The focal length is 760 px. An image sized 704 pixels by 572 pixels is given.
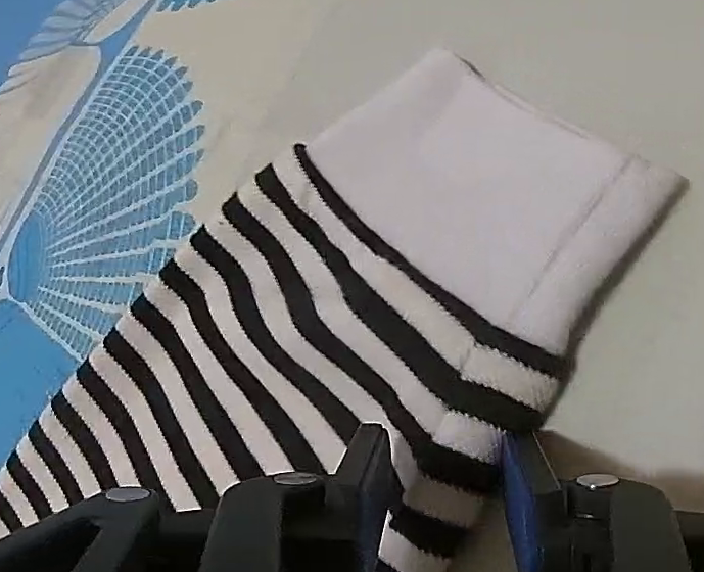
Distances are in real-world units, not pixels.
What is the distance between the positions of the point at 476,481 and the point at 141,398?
11.7cm

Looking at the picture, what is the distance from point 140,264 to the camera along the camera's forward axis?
0.906ft

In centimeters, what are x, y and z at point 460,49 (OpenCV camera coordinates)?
(3.3, -7.4, 23.2)

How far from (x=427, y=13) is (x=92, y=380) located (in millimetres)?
167

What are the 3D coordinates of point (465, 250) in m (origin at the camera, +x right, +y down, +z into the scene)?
(0.027, -0.008, 0.182)

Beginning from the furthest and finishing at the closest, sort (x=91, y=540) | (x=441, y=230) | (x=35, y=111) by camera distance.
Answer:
(x=35, y=111) → (x=441, y=230) → (x=91, y=540)

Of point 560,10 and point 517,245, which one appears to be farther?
point 560,10

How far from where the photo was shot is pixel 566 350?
16.5 centimetres

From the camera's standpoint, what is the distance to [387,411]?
176 mm

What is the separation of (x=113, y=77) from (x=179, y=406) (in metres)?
0.21

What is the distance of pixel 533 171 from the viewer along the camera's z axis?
183 millimetres

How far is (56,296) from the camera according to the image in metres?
0.30

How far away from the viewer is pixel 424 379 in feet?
0.56

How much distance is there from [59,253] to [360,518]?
0.26 meters

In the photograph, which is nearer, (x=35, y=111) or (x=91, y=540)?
(x=91, y=540)

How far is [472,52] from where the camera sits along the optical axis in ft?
0.75

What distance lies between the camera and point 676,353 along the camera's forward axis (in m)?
0.15

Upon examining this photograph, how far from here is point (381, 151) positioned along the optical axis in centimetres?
20.9

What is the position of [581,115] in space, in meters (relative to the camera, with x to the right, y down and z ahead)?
(0.060, -0.045, 0.193)

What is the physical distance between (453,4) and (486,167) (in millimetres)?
84

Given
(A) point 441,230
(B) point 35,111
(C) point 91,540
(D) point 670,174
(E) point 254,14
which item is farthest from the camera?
(B) point 35,111

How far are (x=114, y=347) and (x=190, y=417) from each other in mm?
45

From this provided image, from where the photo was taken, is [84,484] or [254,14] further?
[254,14]
